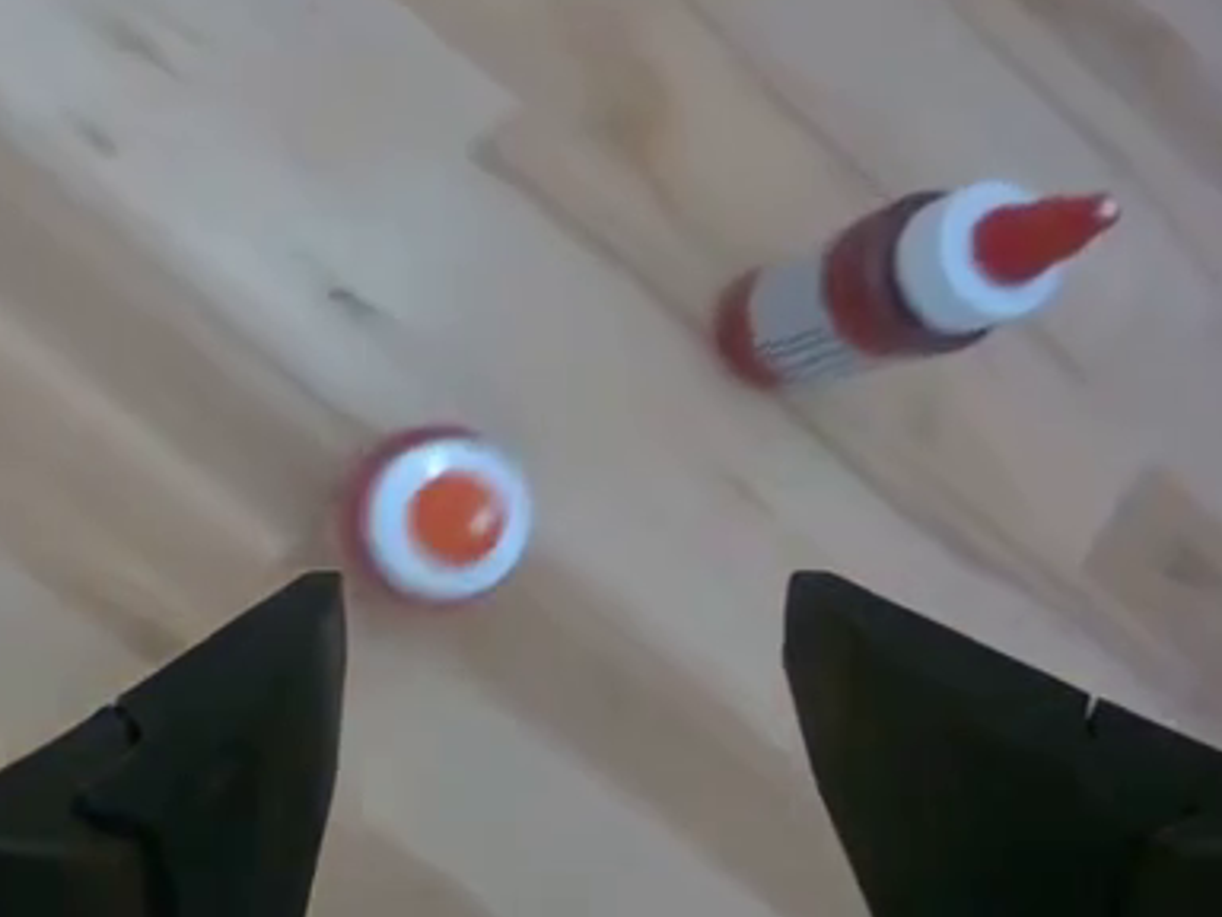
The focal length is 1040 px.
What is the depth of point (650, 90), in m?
0.291
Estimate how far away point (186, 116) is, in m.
0.267
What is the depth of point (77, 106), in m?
0.263
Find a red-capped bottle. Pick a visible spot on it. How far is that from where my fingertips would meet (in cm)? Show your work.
Where the fingertips would meet: at (569, 608), depth ≈ 10.9 cm
Red-capped bottle: at (943, 265), depth ≈ 19.9 cm
Ahead = object depth − fingertip depth = 19.9 − 10.9 = 9.0 cm
Right of the fingertips ≈ 8.1 cm
Down from the fingertips ≈ -5.1 cm
Straight-line distance = √(ahead² + right² + down²) = √(9.0² + 8.1² + (-5.1)²) = 13.1 cm
